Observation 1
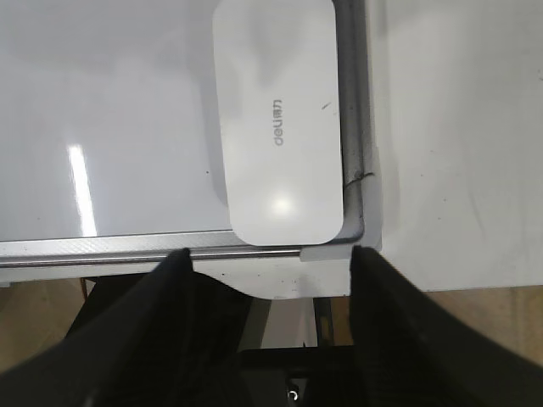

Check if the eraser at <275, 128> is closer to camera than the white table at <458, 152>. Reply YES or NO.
YES
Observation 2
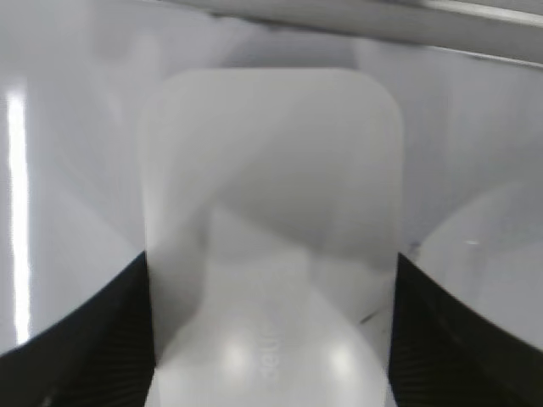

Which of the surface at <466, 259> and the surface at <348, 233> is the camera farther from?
the surface at <466, 259>
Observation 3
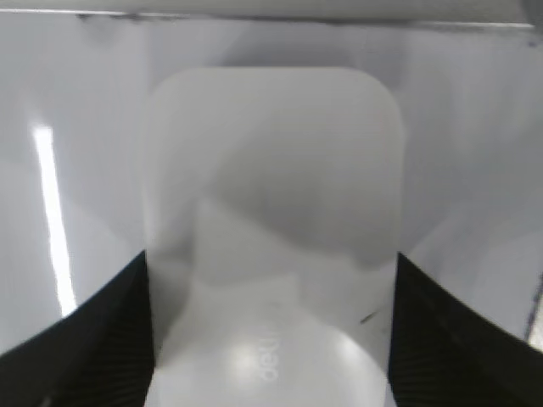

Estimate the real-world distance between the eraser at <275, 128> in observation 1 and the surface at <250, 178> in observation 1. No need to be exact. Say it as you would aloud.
three centimetres
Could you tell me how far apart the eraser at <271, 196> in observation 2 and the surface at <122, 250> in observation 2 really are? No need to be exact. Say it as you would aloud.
six centimetres
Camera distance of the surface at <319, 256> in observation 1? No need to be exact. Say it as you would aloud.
twenty-four centimetres
